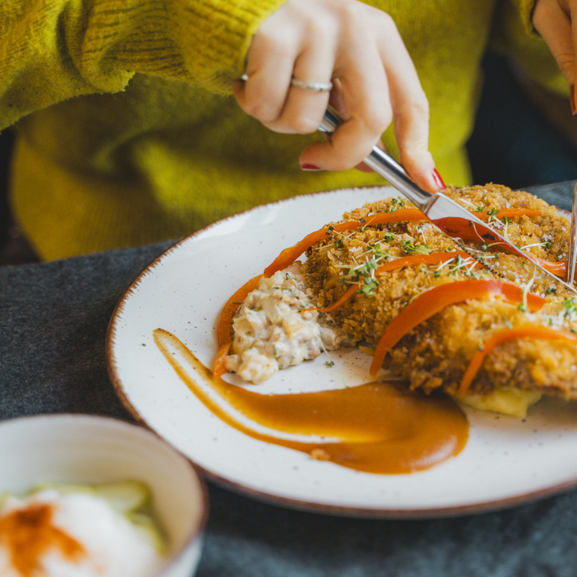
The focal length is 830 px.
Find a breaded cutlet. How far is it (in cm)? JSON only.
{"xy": [492, 315], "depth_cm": 37.5}
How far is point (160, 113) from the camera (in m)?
0.534
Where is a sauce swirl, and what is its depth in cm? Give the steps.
Location: (332, 417)
Opposite edges: (158, 347), (462, 448)
Size in pixels = sqrt((462 - 158)**2 + (448 - 347)**2) = 320 px
True size ~ 14.2 cm
Distance = focal length * true size / size in pixels = 830 * 14.2 / 320 = 36.8 cm
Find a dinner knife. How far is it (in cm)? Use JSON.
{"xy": [439, 203], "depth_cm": 40.4}
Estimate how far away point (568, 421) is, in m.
0.359
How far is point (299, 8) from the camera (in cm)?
35.4
